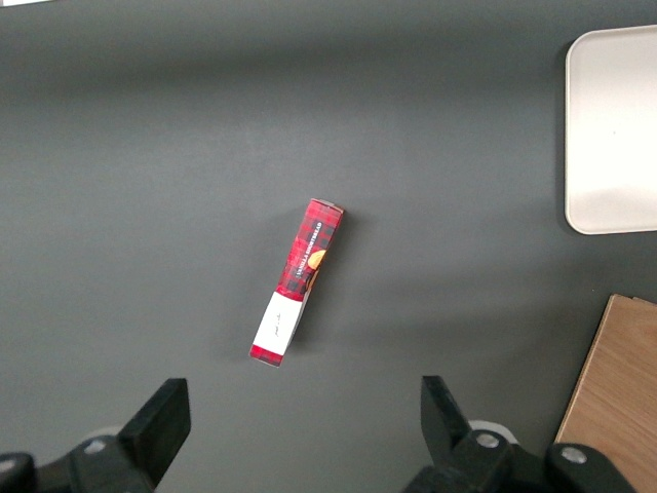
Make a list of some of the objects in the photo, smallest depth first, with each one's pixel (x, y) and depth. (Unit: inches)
red and white box: [280, 319], 19.3 in
white tray: [611, 75], 20.3 in

